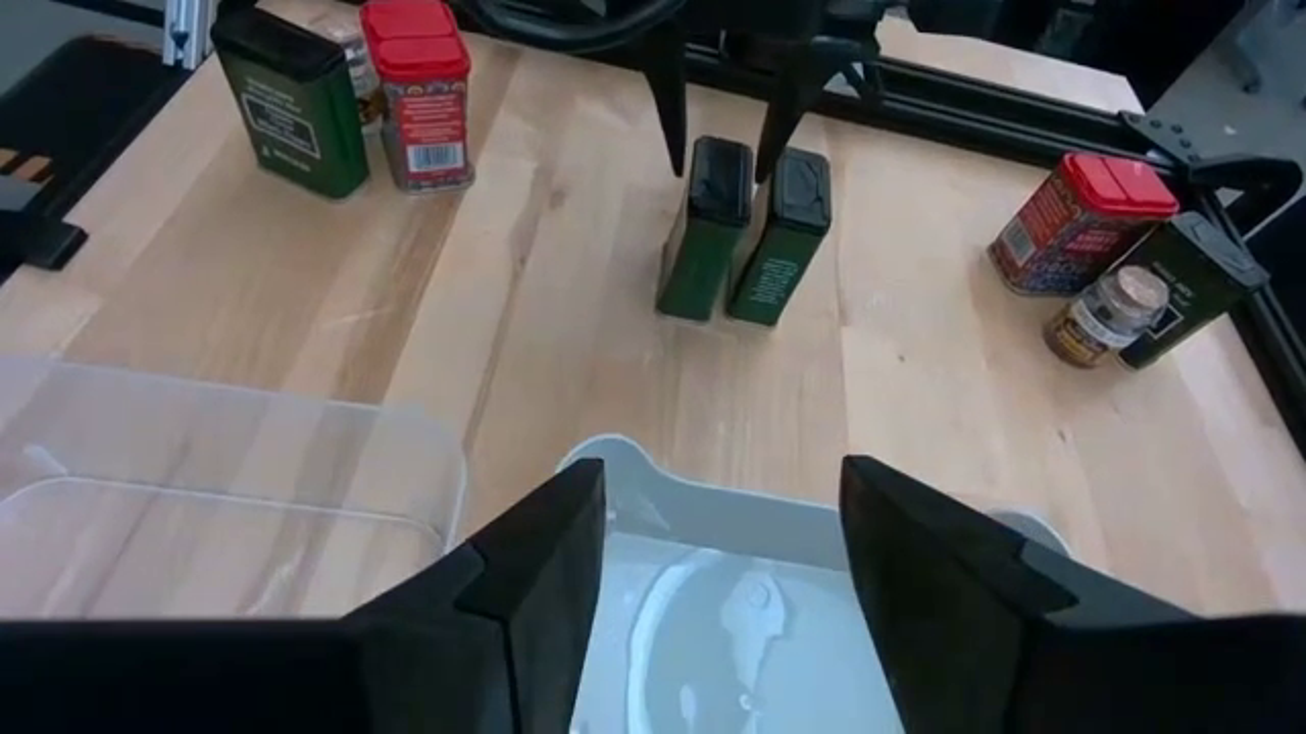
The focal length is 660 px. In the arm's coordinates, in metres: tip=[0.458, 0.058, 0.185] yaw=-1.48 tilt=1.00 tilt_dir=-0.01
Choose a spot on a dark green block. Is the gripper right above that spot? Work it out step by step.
Dark green block: at (715, 217)
Going straight down, the gripper lands at: (613, 698)
Gap right in the picture ≈ 0.032 m
Gap up in the picture ≈ 0.191 m
Picture right, in the arm's axes = (cos(yaw), sin(yaw)) = (cos(-1.48), sin(-1.48)) = (0.091, -0.996)
Picture up, in the arm's axes = (-sin(yaw), cos(yaw)) = (0.996, 0.091)
Move = gap right · picture right + gap up · picture up = 0.032 · (0.091, -0.996) + 0.191 · (0.996, 0.091) = (0.193, -0.014) m
Target = tip + move = (0.458, 0.058) + (0.193, -0.014) = (0.651, 0.044) m
Distance to move = √(0.193² + (-0.014)²) = 0.194 m
Lined up (within 0.02 m)? 0.194 ≥ 0.02, so no
